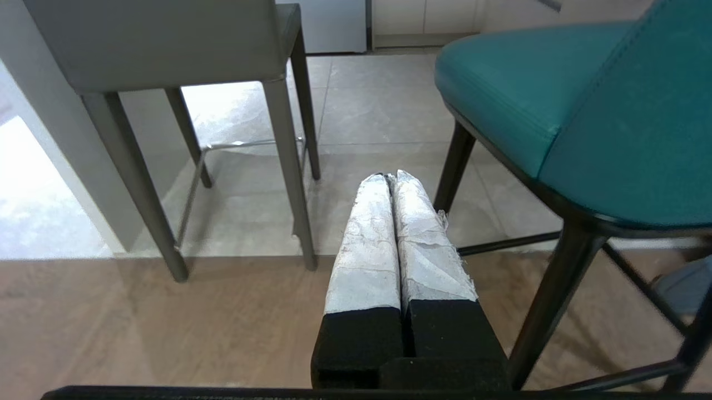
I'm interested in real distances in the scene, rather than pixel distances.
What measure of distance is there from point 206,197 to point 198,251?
265 millimetres

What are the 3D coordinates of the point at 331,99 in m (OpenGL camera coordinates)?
(-0.136, 0.549, -1.879)

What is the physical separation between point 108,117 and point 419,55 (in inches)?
79.60

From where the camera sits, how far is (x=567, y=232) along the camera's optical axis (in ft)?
1.296

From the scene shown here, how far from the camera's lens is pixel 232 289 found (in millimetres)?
966

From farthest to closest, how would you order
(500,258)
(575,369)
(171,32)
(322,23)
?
(322,23)
(500,258)
(575,369)
(171,32)

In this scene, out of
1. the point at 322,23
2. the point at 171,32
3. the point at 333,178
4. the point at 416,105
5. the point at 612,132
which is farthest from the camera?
the point at 322,23

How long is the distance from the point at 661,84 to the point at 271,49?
0.552 meters

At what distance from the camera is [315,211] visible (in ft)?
3.944

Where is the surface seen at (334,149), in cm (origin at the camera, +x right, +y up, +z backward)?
(-9.7, 23.0, -150.3)

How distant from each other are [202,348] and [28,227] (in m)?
0.837

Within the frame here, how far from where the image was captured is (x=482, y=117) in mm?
440

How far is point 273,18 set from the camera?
59.7cm

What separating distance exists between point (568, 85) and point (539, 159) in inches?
3.71

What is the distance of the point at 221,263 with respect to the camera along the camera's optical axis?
1034 mm

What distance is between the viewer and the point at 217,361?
2.678 feet

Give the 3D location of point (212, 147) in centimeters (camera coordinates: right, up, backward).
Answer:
(-49.5, 19.5, -123.3)

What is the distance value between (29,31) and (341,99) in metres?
1.271

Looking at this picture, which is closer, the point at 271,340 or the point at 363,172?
the point at 271,340

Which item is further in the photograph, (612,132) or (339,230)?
(339,230)

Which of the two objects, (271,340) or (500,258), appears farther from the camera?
(500,258)

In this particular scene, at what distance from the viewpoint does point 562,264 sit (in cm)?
41.3

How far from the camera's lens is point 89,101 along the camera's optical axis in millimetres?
655
